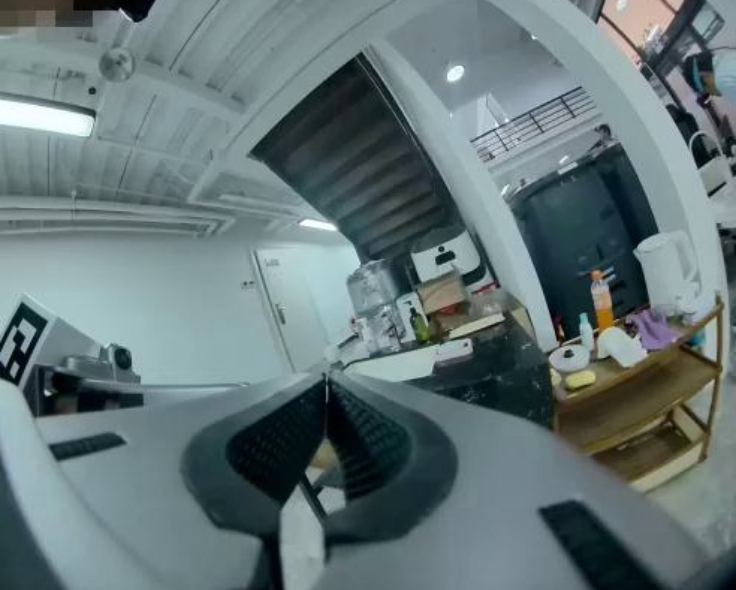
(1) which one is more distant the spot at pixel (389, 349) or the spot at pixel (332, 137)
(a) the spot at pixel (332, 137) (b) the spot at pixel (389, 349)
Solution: (a)
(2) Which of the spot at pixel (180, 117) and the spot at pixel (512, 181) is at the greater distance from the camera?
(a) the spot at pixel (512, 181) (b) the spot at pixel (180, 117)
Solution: (a)
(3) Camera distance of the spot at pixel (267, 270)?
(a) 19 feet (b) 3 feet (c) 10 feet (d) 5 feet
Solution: (c)
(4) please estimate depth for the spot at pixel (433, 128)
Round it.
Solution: 4 feet
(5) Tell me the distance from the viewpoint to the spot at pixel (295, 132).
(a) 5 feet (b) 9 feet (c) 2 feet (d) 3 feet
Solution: (a)
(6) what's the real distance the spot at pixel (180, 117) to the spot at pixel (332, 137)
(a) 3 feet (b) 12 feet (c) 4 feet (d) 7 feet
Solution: (c)
